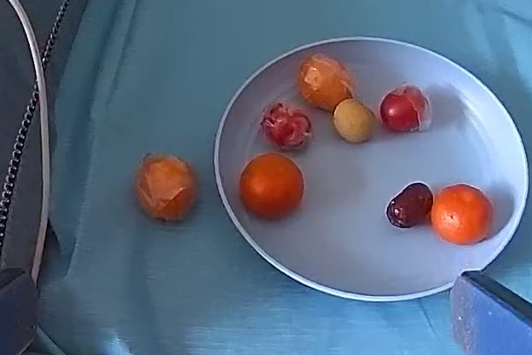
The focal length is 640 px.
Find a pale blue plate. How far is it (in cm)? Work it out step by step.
Position in the image: (471, 107)
Endpoints: (214, 138), (526, 200)
Apparent size = √((526 - 214)² + (200 - 138)²) = 318 px
Physical size ≈ 19.8 cm
Depth = focal length · physical size / apparent size = 640 · 19.8 / 318 = 39.8 cm
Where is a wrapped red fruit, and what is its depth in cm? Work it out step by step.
Position in the image: (285, 126)
Endpoints: (261, 119), (310, 136)
Apparent size = √((310 - 261)² + (136 - 119)²) = 52 px
Physical size ≈ 3.3 cm
Depth = focal length · physical size / apparent size = 640 · 3.3 / 52 = 40.6 cm
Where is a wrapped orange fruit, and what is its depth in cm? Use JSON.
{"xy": [324, 79], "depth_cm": 41.7}
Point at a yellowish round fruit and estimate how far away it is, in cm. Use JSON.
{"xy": [354, 119], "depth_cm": 40.5}
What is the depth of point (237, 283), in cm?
36.0
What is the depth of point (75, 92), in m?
0.434
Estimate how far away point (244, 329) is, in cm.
34.5
